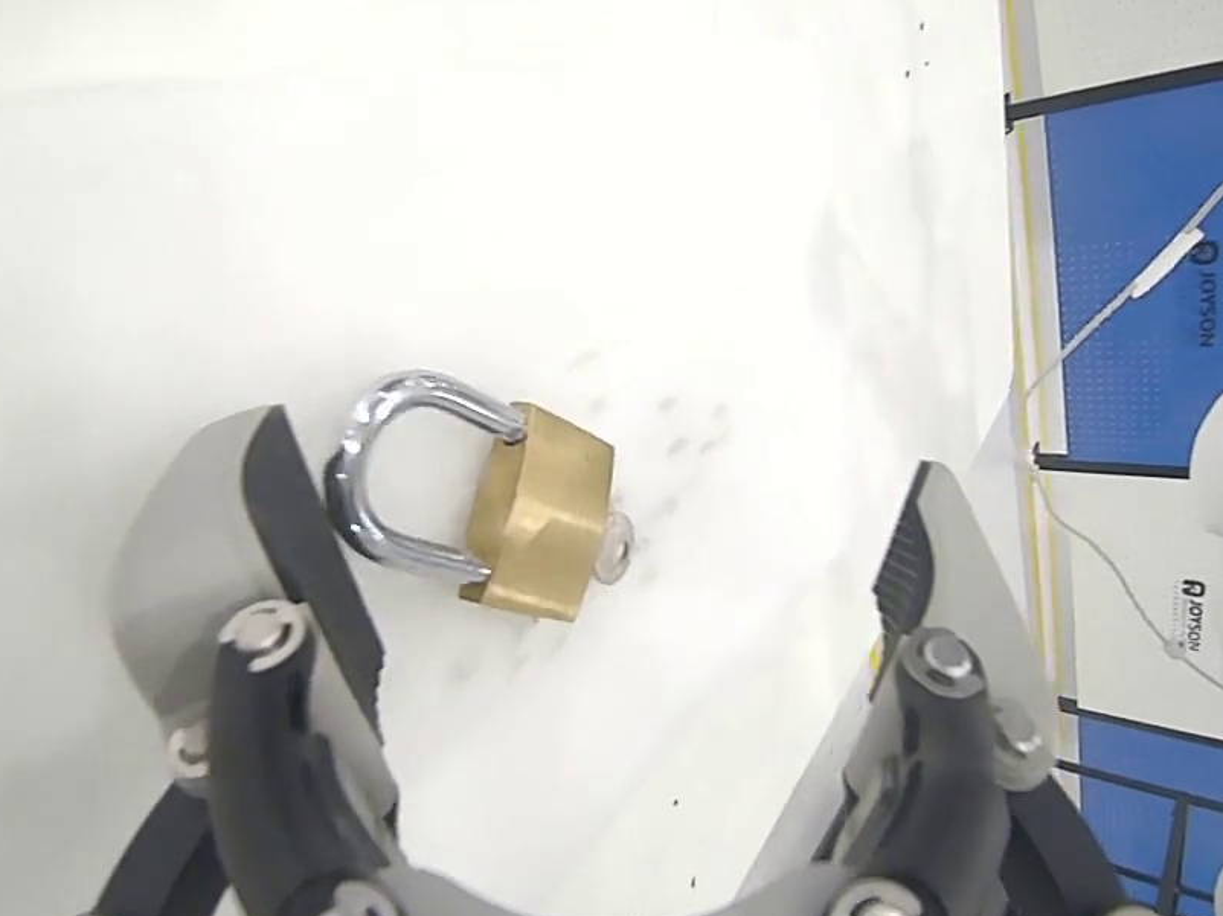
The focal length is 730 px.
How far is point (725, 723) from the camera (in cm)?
26.6
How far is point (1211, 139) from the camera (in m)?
2.310
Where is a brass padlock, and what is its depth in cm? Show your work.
Pixel: (543, 531)
Edge pixels: (451, 578), (524, 404)
Span in the image = √((524 − 451)² + (578 − 404)²) = 189 px
Actual span ≈ 4.2 cm
Distance from the camera = focal length × actual span / span in the image = 730 × 4.2 / 189 = 16.2 cm
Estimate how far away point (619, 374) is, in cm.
20.0
